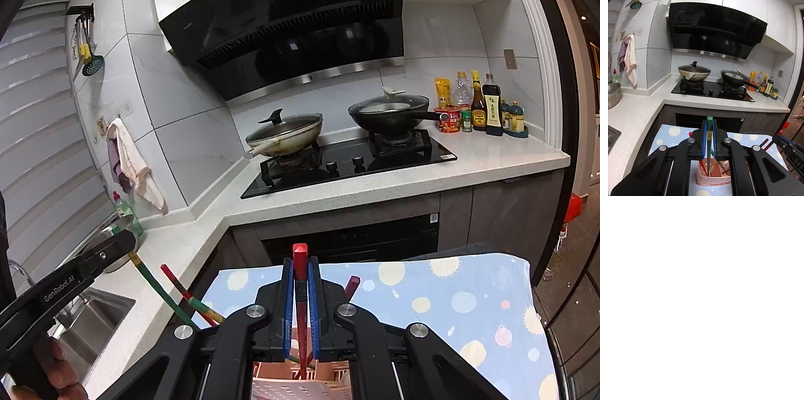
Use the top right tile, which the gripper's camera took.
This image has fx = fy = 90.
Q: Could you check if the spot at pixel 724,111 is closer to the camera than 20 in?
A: No.
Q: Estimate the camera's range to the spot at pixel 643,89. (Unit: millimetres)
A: I'd estimate 588 mm.
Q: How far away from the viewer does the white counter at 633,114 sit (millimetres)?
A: It's about 406 mm away.
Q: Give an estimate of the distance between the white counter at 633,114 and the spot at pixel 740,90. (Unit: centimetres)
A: About 98.1 cm.
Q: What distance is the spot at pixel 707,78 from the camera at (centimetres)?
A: I'd say 116.4 cm.
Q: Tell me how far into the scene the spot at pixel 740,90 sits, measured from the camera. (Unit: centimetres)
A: About 96.1 cm from the camera.
